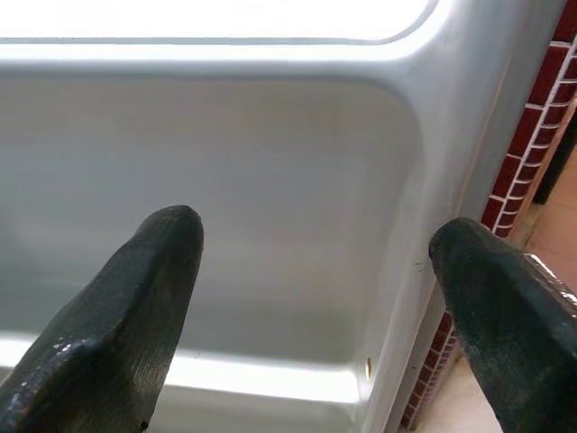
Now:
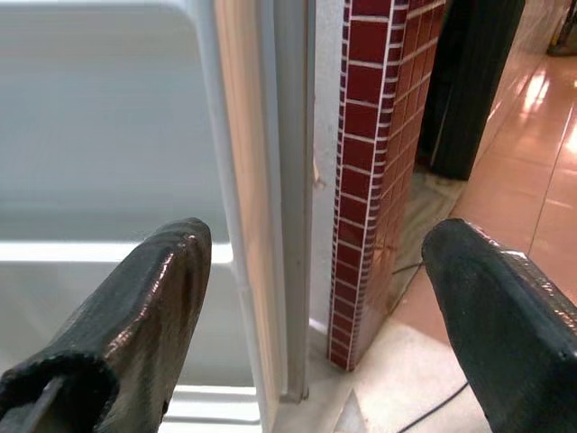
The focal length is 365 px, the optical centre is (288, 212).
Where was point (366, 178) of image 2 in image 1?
hidden
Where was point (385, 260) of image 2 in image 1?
hidden
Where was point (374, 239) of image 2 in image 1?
hidden
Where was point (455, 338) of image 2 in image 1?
on the gripper
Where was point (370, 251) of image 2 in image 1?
hidden
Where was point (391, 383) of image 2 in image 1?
out of view
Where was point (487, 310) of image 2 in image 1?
on the gripper
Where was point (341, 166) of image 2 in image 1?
hidden
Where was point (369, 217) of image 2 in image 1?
hidden
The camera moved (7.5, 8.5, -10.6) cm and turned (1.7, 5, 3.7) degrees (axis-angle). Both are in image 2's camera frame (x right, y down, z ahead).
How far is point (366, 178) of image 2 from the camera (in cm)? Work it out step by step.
In image 1: hidden, so can't triangulate
Depth by eye ≈ 56.0 cm
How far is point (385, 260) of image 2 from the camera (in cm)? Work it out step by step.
In image 1: hidden, so can't triangulate
Depth by eye ≈ 76.5 cm
